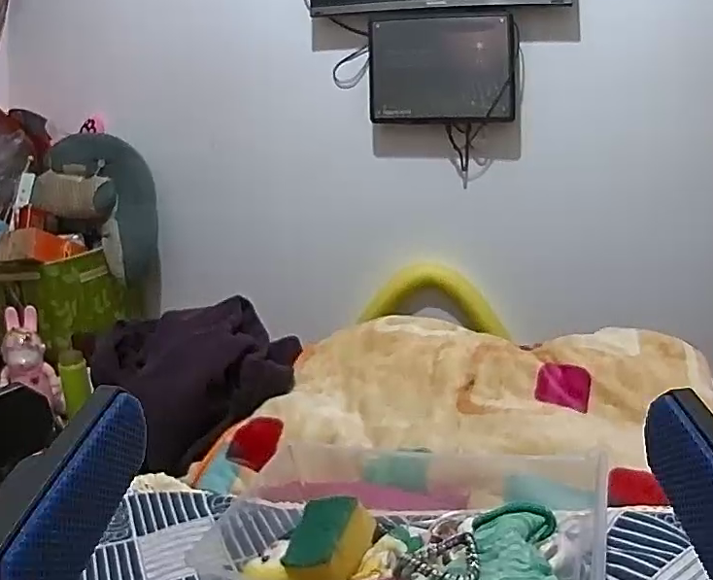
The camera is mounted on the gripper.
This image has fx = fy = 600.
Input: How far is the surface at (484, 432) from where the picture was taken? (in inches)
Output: roughly 30.8 in
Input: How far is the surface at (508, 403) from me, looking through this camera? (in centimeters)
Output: roughly 83.7 cm
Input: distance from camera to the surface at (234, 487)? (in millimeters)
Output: roughly 786 mm
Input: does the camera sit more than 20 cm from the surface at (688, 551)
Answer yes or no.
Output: yes
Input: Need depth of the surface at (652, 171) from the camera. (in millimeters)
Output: roughly 1480 mm
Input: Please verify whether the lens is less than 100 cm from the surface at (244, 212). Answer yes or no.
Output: no
